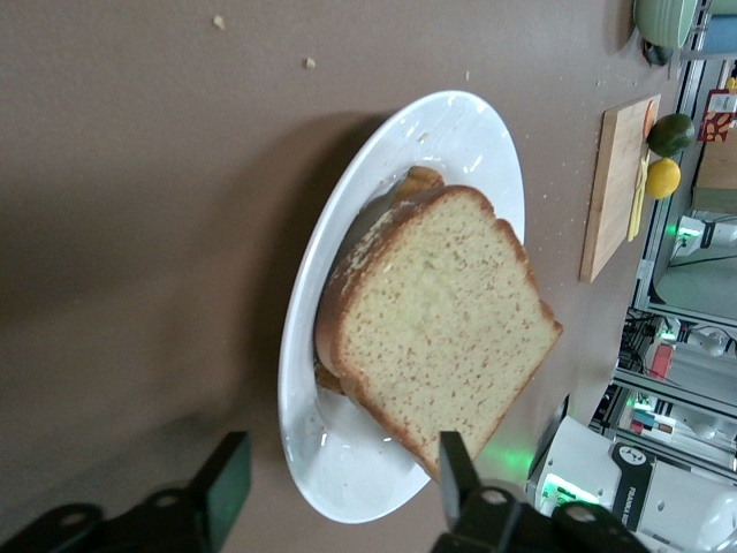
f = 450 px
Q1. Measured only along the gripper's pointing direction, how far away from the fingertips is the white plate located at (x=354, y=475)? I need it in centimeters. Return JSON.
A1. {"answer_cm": 6}

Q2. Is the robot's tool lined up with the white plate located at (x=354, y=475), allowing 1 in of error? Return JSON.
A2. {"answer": false}

